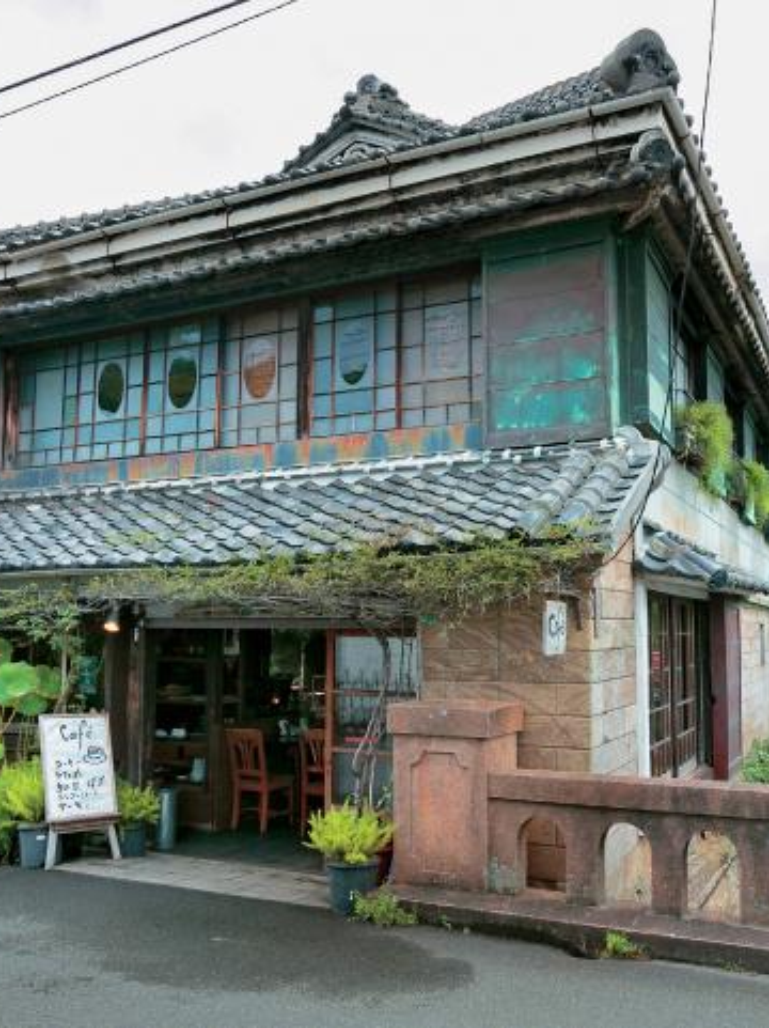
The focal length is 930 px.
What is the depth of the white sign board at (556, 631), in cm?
652.3
